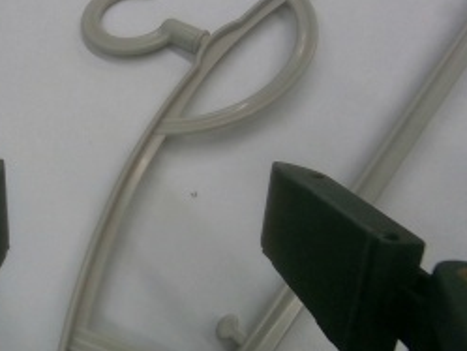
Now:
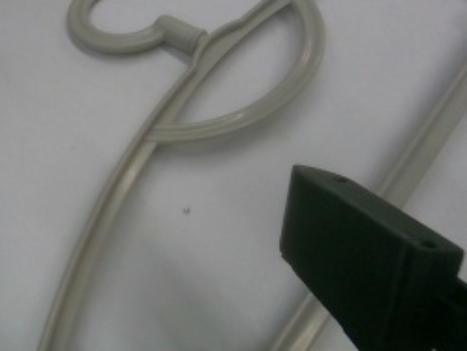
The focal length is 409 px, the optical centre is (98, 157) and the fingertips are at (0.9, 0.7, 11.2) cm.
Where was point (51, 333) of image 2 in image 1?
[78, 301]
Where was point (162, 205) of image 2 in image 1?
[171, 190]
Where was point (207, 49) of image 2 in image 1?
[209, 49]
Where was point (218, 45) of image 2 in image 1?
[219, 44]
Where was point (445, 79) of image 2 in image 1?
[431, 64]
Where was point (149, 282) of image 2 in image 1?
[161, 257]
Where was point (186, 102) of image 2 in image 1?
[191, 97]
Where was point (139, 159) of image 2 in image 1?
[150, 150]
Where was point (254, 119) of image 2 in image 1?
[252, 110]
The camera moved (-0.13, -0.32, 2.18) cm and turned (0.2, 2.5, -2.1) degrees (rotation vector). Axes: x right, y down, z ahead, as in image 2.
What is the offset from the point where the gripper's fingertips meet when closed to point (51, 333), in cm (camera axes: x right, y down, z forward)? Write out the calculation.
In image 1: (78, 301)
Lens distortion: small
With the camera's turn undone = (78, 301) rotated by (-0.2, -2.5, 2.1) degrees = (55, 302)
Shift in y = 302 - 333 = -31 px
Pixels from centre = 302 - 157 = 145 px
Depth = (focal length * move down - pixels from centre * move ahead) / shift = (409 * (-0.32) - 145 * 2.18) / (-31) = (-130.88 - 316.1) / (-31) = -446.98 / (-31) = 14.4 cm
Right of the camera = (x - centre x) * depth / focal length = (51 - 98) * 14.4 / 409 = -1.7 cm
Down from the camera = (y - centre y) * depth / focal length = (333 - 157) * 14.4 / 409 = 6.2 cm
From the fingertips = (right, down, depth) - fingertips = (-1.7, 6.2, 14.4) - (0.9, 0.7, 11.2) = (-2.6, 5.5, 3.2) cm
If I closed now, would that point be between the fingertips? no
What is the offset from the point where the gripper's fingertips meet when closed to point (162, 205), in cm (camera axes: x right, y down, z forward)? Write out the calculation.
In image 1: (171, 190)
Lens distortion: small, but the point shifts too little to triangulate reliably
Depth ~ 17.1 cm
Right of the camera = (x - centre x) * depth / focal length = (162 - 98) * 17.1 / 409 = 2.7 cm
Down from the camera = (y - centre y) * depth / focal length = (205 - 157) * 17.1 / 409 = 2.0 cm
From the fingertips = (right, down, depth) - fingertips = (2.7, 2.0, 17.1) - (0.9, 0.7, 11.2) = (1.8, 1.3, 5.9) cm
If I closed now, would that point be between the fingertips? no
